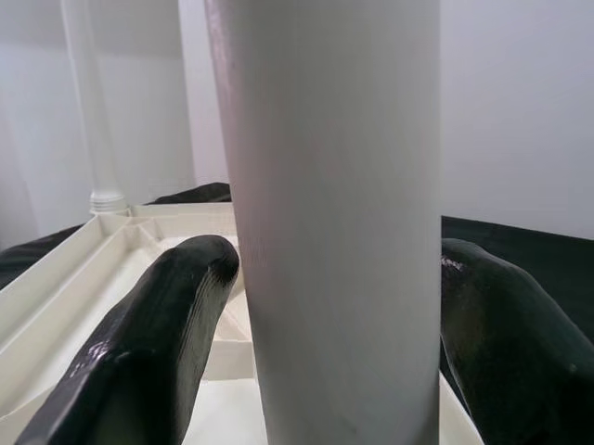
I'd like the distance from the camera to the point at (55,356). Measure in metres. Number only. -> 0.252
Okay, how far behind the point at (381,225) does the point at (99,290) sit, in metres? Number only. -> 0.272
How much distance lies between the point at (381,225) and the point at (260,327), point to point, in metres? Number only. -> 0.032
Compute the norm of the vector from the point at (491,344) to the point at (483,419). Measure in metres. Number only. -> 0.013
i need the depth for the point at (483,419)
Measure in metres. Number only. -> 0.066
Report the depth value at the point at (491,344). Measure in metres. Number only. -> 0.065
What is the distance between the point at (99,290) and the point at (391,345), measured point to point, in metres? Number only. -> 0.334
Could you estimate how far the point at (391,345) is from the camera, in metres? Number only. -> 0.068
